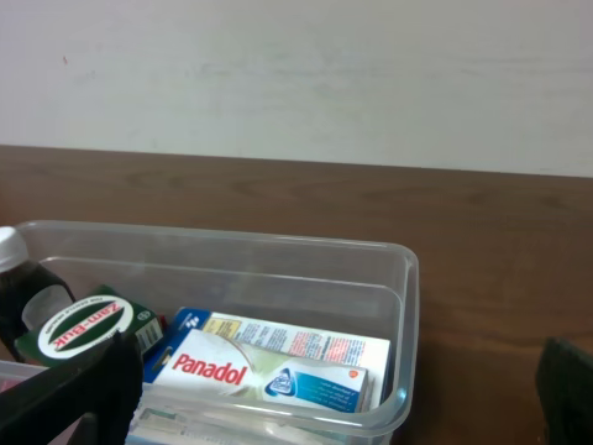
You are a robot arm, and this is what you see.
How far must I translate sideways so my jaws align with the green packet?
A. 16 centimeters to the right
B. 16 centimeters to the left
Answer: B
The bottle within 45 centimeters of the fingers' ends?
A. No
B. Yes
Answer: B
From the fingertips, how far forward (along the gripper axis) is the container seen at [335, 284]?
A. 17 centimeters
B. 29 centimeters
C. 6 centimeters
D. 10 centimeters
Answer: A
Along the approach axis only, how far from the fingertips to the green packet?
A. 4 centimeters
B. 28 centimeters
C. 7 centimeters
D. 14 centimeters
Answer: D
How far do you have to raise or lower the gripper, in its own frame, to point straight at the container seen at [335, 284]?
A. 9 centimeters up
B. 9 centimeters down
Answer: B
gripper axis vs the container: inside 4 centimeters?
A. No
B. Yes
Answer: A
